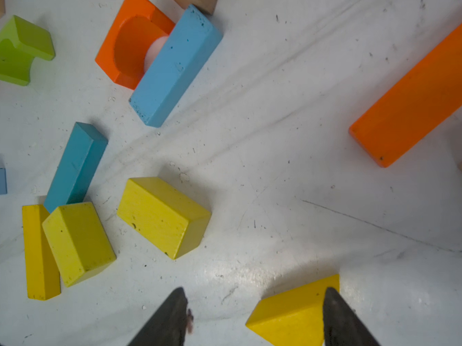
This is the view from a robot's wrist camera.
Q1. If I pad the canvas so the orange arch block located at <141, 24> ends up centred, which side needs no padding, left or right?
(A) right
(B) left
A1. A

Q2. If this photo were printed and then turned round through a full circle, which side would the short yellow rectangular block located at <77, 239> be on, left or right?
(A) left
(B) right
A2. A

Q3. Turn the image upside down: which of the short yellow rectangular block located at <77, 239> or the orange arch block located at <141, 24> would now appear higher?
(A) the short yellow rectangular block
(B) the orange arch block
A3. A

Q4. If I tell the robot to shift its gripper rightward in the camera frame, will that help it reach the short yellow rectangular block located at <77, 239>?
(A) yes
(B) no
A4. B

